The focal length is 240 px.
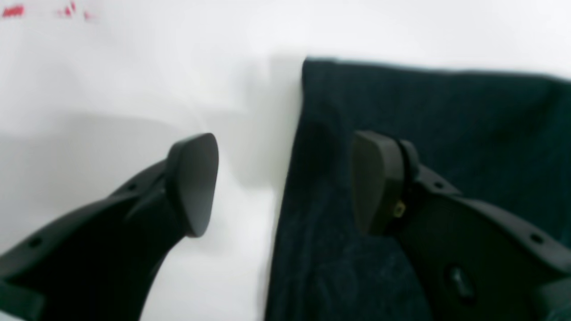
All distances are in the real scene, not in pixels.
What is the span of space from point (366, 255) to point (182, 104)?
146mm

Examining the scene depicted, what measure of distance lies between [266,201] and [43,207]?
0.441ft

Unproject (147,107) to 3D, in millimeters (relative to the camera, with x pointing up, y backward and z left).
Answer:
(34, -148, 87)

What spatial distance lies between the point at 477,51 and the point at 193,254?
0.723 feet

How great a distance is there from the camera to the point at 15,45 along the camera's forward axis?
0.478ft

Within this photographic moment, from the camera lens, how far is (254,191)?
148mm

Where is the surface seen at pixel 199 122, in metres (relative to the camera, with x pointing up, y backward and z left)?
(0.025, -0.148, 0.056)

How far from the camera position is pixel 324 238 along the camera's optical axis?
5.83 inches

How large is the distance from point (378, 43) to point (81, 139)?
193 millimetres

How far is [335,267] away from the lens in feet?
0.486

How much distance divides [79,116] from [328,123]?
0.499ft

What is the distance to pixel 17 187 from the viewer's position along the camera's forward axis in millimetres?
143

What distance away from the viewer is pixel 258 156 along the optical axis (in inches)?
5.87

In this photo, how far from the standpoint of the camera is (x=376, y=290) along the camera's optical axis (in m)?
0.148

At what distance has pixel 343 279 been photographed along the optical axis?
5.83 inches

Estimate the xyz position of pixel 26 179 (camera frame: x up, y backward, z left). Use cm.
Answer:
(-1.0, -14.3, 15.9)

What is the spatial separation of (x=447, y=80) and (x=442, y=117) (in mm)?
23

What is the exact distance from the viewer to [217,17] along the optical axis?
0.497ft
